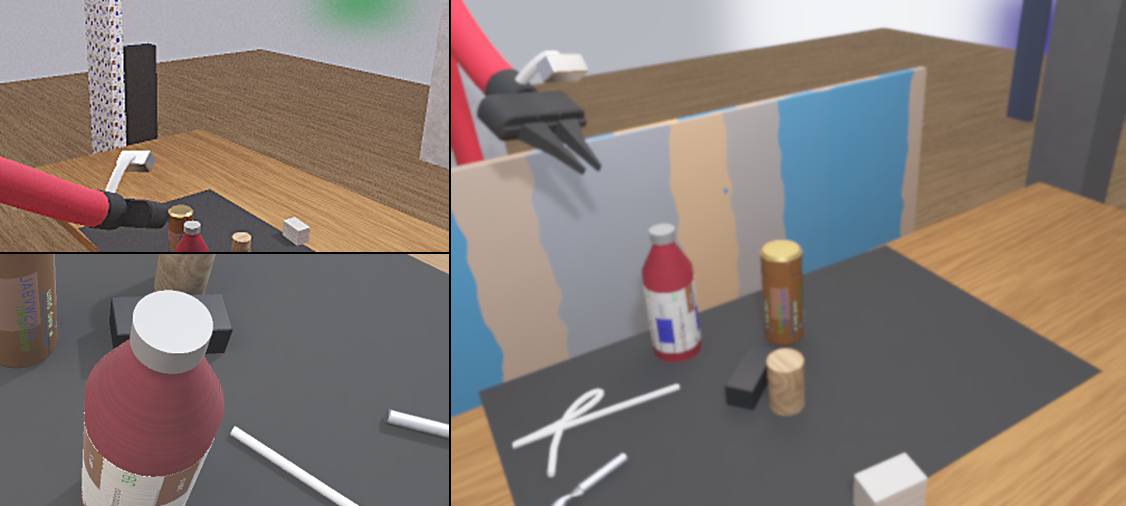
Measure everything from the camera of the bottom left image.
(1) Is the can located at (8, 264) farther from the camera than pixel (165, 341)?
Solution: Yep
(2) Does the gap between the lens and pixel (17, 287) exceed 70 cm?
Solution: Nope
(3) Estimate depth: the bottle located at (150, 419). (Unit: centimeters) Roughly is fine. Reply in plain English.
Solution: The bottle located at (150, 419) lies at roughly 22 cm from the camera.
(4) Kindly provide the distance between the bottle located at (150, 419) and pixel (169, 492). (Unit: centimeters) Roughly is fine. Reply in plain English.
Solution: The bottle located at (150, 419) and pixel (169, 492) sit about 6 cm from each other.
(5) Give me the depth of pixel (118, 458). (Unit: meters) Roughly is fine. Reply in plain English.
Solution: From where the picture was taken, pixel (118, 458) is about 0.24 m away.
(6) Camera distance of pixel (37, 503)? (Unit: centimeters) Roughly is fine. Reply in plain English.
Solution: Pixel (37, 503) sits 33 cm from the camera.
